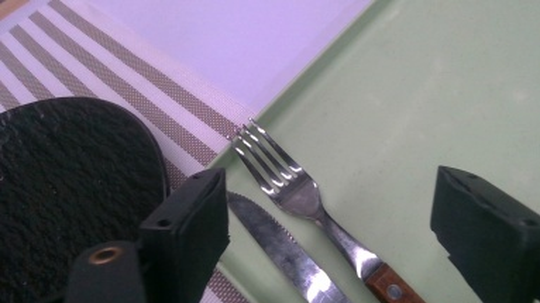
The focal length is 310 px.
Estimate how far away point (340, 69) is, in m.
0.203
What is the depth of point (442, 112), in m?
0.177
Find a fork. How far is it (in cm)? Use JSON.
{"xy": [289, 186], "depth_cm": 17.1}
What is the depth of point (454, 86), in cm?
18.3
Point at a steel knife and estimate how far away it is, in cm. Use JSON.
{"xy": [322, 293], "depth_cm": 14.3}
